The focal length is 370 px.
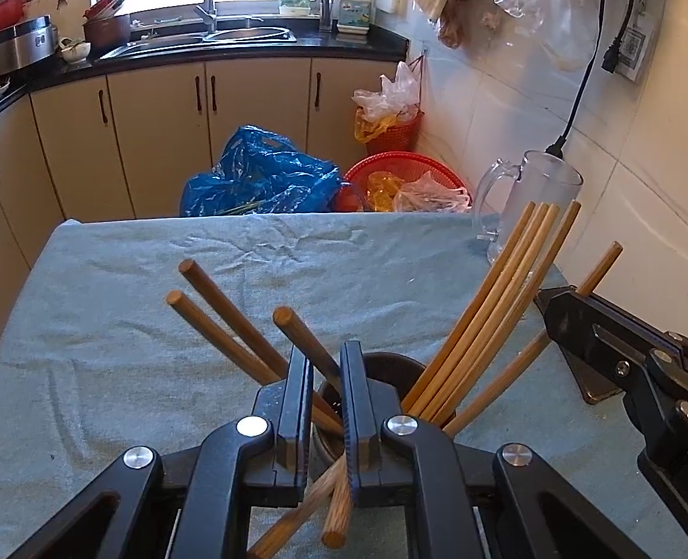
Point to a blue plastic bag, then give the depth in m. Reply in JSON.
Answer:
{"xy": [264, 181], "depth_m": 0.748}

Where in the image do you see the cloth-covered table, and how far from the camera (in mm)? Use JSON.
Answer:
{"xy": [119, 338], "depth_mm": 311}

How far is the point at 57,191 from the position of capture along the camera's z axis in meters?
1.19

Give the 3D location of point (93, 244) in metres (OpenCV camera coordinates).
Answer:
(-0.320, -0.041, 0.397)

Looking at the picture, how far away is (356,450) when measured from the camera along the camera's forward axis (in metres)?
0.08

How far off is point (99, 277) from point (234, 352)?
0.35 meters

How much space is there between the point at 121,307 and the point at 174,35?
1513 millimetres

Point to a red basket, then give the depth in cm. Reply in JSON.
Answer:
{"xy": [402, 175], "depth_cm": 90.0}

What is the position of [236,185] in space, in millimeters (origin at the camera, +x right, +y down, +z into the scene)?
(-227, -198, 747)

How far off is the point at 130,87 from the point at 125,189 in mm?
438

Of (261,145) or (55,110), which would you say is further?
(55,110)

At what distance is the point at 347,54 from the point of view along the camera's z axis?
1.12 m

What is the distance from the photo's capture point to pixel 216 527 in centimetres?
5.2

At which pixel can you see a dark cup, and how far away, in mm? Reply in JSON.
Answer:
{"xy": [393, 368], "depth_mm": 224}

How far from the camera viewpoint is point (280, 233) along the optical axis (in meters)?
0.45

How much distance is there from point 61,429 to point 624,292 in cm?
73.4

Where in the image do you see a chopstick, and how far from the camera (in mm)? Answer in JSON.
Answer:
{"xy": [297, 332], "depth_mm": 110}

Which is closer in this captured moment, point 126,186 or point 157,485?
point 157,485

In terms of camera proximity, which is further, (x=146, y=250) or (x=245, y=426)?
(x=146, y=250)

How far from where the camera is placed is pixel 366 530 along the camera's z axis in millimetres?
229

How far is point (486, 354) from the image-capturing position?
18.0cm

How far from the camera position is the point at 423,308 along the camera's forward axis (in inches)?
15.50
